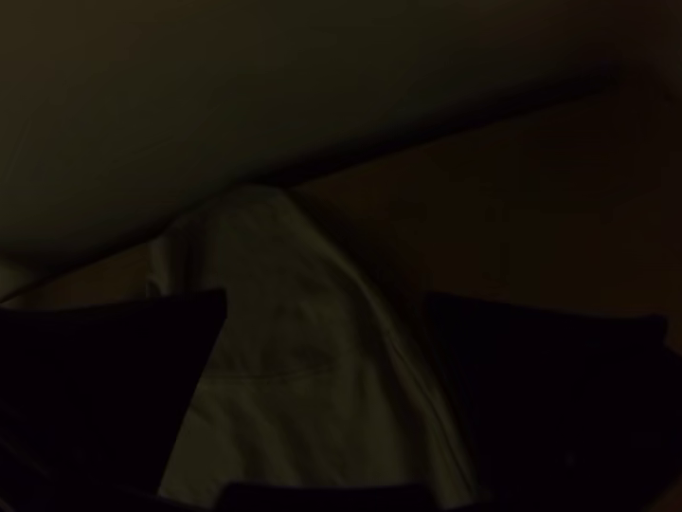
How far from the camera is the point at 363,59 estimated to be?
164 millimetres

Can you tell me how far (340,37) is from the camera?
14.7cm

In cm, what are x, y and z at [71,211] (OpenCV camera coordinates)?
(-24.9, -3.2, 22.4)

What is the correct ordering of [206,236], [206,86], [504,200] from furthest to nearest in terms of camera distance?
[206,236] → [504,200] → [206,86]

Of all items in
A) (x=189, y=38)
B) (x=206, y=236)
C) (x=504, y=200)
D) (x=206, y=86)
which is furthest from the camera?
(x=206, y=236)

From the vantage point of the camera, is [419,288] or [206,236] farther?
[206,236]

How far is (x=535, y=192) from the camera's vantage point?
17.5cm

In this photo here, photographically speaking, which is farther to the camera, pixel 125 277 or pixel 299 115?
pixel 125 277

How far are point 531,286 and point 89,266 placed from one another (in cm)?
39.0

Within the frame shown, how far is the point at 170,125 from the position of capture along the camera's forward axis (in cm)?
17.5

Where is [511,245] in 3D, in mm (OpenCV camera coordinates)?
(100, -4, 173)

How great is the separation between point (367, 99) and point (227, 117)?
0.092 m

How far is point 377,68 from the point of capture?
0.173 metres

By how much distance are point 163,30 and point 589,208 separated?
0.868 ft

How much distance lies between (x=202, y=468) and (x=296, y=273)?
16.6 centimetres

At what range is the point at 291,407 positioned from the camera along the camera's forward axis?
184 millimetres

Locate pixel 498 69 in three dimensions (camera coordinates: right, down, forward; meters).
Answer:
(0.116, -0.129, 0.185)

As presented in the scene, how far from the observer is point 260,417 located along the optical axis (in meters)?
0.187

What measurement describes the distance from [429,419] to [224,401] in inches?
5.15

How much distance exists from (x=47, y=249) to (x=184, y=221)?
0.728 ft

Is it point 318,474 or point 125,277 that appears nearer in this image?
point 318,474

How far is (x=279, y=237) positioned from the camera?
0.702ft

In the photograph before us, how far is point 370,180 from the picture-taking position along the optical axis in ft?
0.679
